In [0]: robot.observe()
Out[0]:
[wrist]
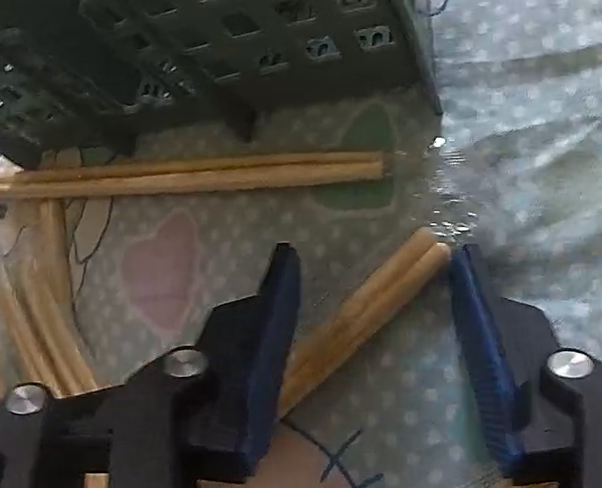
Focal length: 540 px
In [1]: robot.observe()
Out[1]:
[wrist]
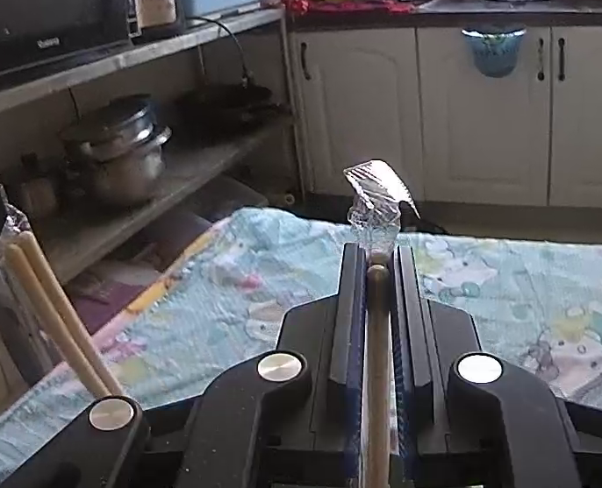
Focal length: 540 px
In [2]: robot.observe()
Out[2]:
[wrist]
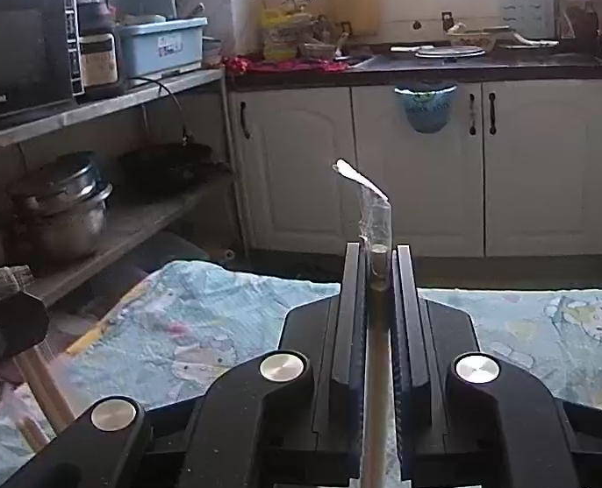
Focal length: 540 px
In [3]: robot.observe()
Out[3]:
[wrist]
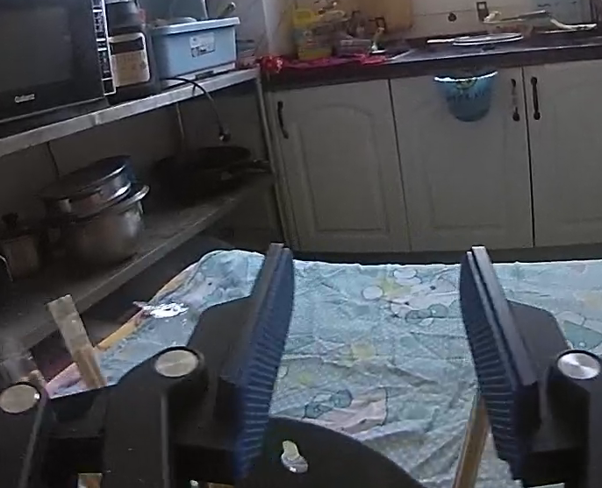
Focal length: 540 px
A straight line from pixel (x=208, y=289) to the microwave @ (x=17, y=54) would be six hundred five millimetres long.
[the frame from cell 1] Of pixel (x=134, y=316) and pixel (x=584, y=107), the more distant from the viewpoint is pixel (x=584, y=107).
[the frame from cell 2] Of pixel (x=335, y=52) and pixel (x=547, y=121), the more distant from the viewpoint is pixel (x=335, y=52).
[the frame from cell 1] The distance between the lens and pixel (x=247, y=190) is one thousand five hundred twenty-five millimetres.
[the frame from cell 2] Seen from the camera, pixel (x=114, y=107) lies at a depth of one thousand two hundred twenty-one millimetres.
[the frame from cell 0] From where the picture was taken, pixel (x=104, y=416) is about eighty-two millimetres away.
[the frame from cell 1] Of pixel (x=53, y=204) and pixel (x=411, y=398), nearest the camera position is pixel (x=411, y=398).
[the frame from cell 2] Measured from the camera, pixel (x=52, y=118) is one thousand twenty-six millimetres away.
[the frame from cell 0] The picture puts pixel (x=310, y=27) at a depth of one hundred thirteen millimetres.
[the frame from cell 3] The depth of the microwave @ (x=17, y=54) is eight hundred sixty-four millimetres.
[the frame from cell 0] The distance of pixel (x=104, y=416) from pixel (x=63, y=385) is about eighty-six millimetres.
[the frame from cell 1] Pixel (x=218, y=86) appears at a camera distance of one thousand seven hundred sixty millimetres.
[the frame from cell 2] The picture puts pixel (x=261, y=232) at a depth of one thousand nine hundred thirty-three millimetres.
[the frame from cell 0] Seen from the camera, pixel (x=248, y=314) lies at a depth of one hundred one millimetres.
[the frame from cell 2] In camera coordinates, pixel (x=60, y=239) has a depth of one thousand one hundred sixty-one millimetres.
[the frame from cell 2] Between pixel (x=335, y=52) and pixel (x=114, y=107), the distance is eight hundred eighty millimetres.
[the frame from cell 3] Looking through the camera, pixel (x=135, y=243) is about one thousand two hundred twenty-three millimetres away.
